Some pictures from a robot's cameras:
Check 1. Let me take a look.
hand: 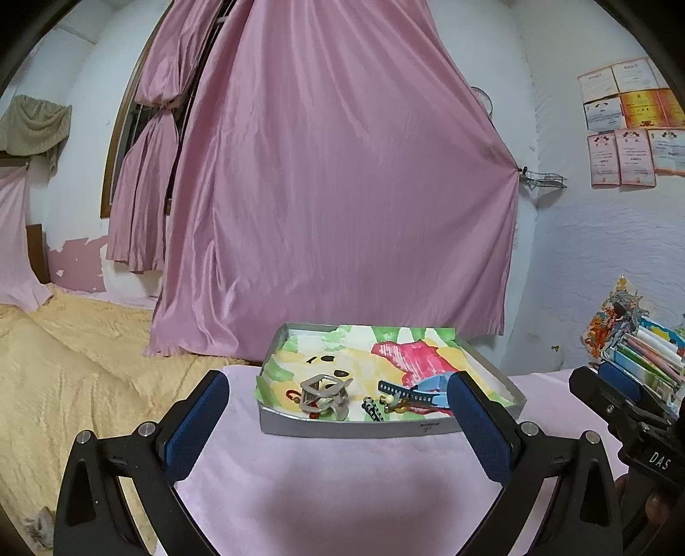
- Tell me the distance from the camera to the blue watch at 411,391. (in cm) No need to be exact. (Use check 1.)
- 31 cm
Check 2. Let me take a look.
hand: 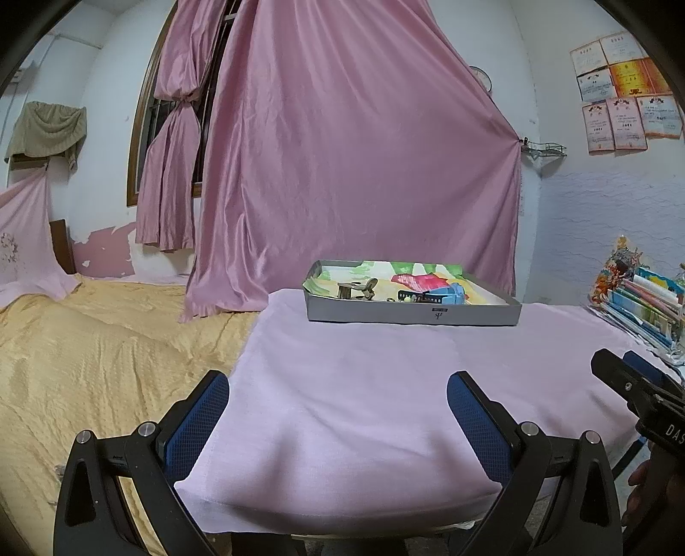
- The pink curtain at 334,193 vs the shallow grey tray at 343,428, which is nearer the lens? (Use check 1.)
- the shallow grey tray
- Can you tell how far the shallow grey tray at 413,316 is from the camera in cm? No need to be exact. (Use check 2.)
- 35 cm
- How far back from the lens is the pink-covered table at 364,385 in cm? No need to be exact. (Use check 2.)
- 23 cm
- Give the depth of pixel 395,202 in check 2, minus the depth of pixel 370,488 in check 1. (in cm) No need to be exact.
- 92 cm
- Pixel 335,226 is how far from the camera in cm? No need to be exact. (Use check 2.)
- 112 cm
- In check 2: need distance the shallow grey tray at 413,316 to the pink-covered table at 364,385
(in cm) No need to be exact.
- 15 cm
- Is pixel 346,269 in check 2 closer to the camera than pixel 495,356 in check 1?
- yep
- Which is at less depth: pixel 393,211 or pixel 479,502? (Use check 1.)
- pixel 479,502
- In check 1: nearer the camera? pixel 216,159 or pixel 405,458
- pixel 405,458
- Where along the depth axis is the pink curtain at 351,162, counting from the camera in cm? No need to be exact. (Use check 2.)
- 106 cm
